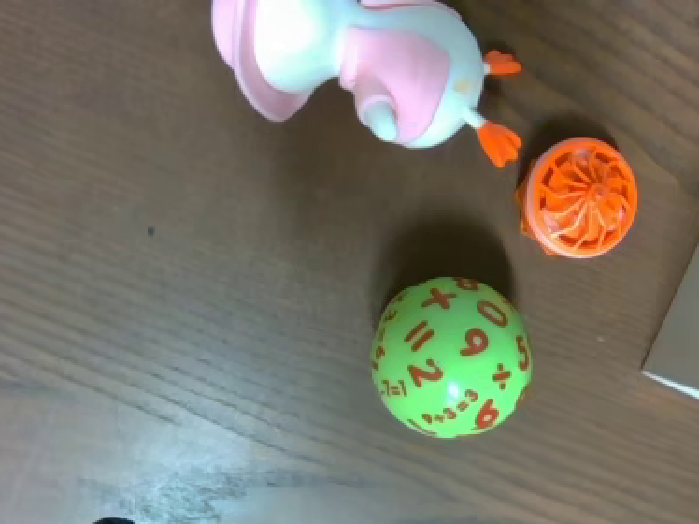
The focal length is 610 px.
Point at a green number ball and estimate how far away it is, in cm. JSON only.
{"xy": [451, 363], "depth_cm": 22.1}
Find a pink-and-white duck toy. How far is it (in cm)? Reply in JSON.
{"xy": [393, 45], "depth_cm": 21.9}
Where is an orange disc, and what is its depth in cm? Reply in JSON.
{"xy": [576, 193], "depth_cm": 26.2}
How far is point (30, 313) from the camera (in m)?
0.252
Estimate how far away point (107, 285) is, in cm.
25.6
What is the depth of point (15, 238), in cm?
24.7
